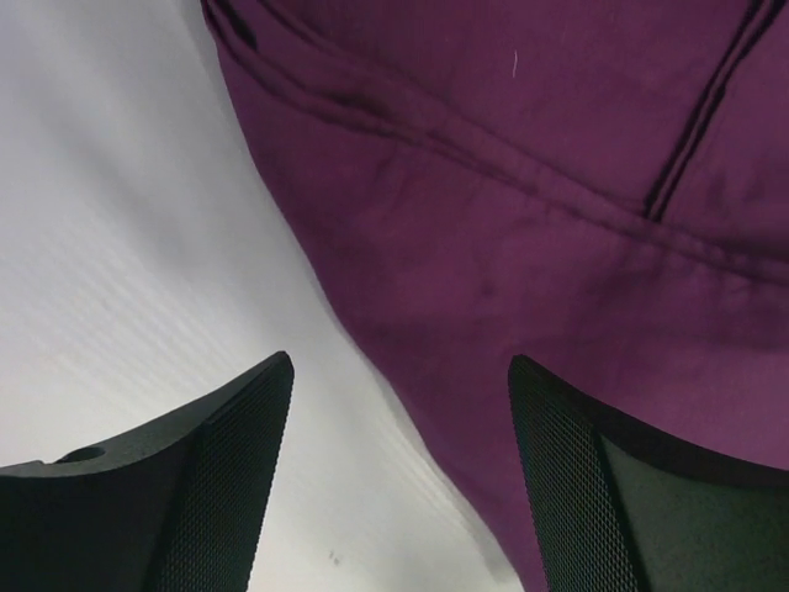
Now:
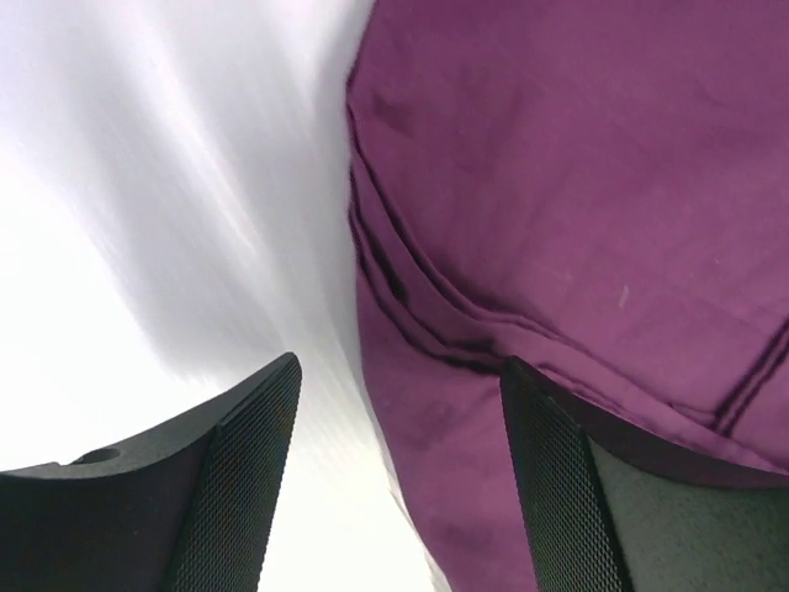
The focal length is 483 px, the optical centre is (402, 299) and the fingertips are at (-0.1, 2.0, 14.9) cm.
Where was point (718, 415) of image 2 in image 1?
[648, 202]
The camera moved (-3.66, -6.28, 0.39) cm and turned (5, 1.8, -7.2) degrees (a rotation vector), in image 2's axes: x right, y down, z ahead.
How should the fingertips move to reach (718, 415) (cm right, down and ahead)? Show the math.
In image 1: (648, 202)
Lens distortion: small
With the camera's turn undone = (648, 202) rotated by (-5, -1.8, 7.2) degrees = (634, 276)
Shift in y = 276 - 415 = -139 px
Pixels from centre = 276 - 299 = -23 px
Depth = (focal length * move down - pixels from centre * move ahead) / shift = (483 * (-6.28) - (-23) * 0.39) / (-139) = (-3033.24 - (-8.97)) / (-139) = -3024.27 / (-139) = 21.8 cm
Right of the camera ~ 14.5 cm
Down from the camera ~ 5.3 cm
From the fingertips = (right, down, depth) - fingertips = (14.5, 5.3, 21.8) - (-0.1, 2.0, 14.9) = (14.6, 3.3, 6.9) cm
Between the fingers? no
